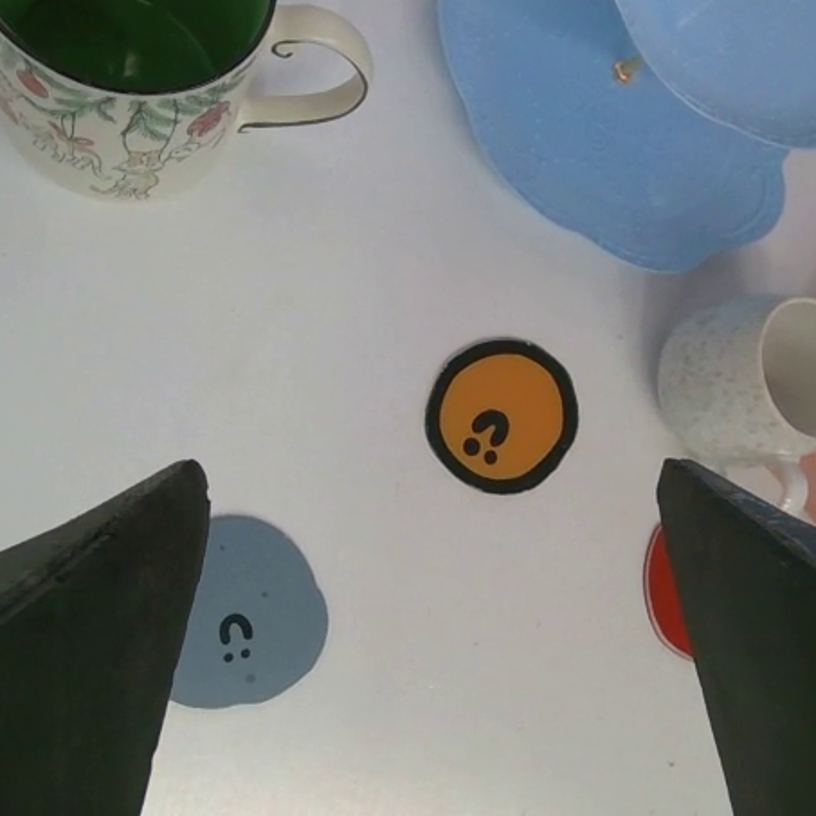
Q1. If you stood in front of the camera looking at it, would the cream mug @ (773, 343) be on your right?
A1. no

Q2. If the image centre were the origin and the x-axis pointed left, would the green mug @ (126, 33)'s x value be positive or negative?
A2. positive

Q3. Which way should the wrist shift in the image, left or right, to go from hovering above the cream mug @ (773, 343) to hovering above the green mug @ (126, 33)?
A3. left

